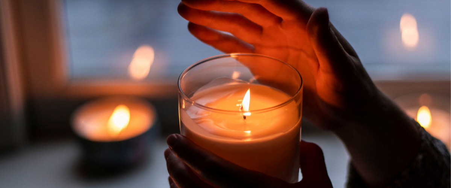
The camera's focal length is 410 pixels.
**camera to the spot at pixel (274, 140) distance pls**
Roughly 10.3 inches.

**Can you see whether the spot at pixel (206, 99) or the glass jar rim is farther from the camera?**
The spot at pixel (206, 99).

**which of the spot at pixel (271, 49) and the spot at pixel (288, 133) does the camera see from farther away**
The spot at pixel (271, 49).

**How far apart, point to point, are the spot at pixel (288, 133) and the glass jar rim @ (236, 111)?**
Roughly 1.7 inches.

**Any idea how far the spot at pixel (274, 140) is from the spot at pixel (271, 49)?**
Roughly 4.3 inches.

